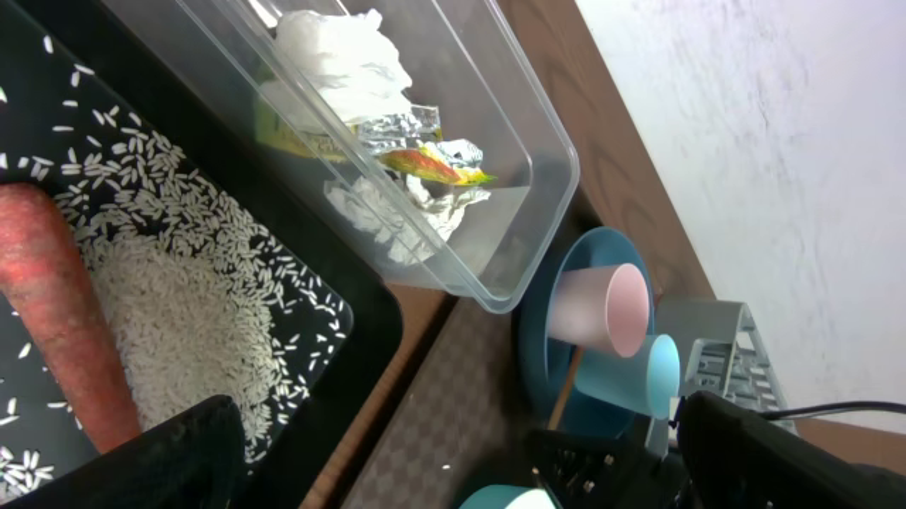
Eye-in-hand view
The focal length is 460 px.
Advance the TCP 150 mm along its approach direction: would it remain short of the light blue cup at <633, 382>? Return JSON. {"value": true}
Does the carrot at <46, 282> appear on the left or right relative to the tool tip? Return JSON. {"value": "left"}
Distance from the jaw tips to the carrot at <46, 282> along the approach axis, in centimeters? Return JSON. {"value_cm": 8.1}
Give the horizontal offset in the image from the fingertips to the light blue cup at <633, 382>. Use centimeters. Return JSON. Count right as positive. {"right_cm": 15.4}
